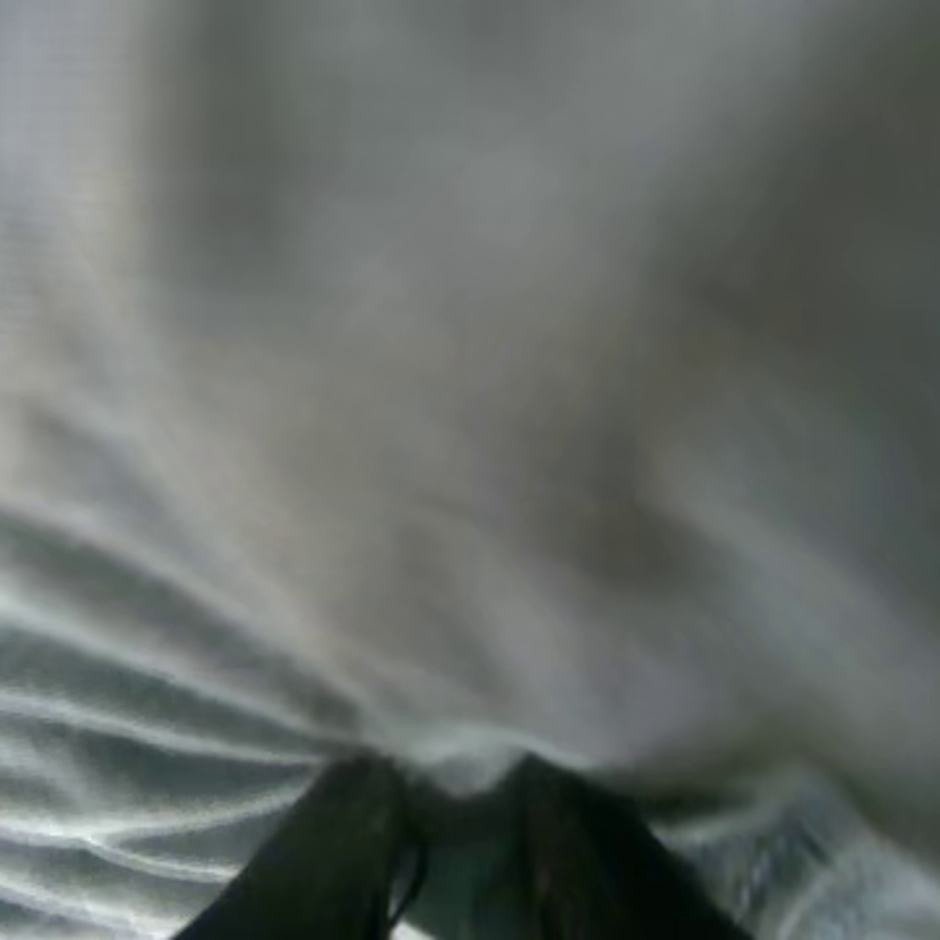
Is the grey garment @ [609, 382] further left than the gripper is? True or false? False.
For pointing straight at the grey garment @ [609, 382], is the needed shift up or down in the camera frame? Up.
